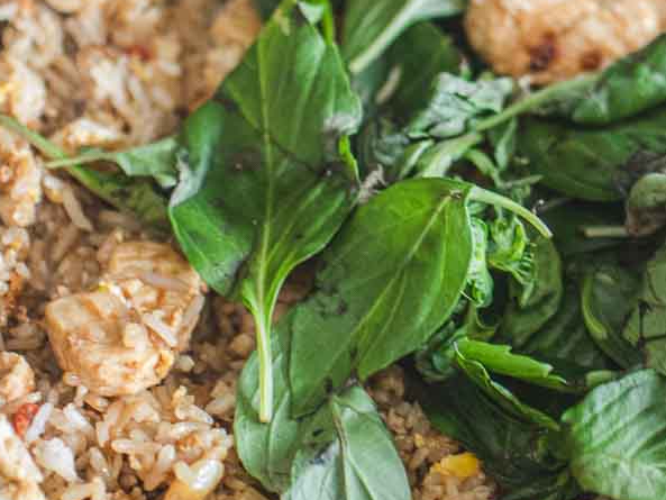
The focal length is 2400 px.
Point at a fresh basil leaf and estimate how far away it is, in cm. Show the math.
Location: (265, 169)
Edges: (261, 407), (298, 2)
Size in the image = √((298 - 261)² + (407 - 2)²) = 407 px
Real size ≈ 8.0 cm
Distance = focal length × real size / size in the image = 2400 × 8.0 / 407 = 47.2 cm
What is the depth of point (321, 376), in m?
0.451
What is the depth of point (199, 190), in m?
0.474
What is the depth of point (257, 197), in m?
0.472
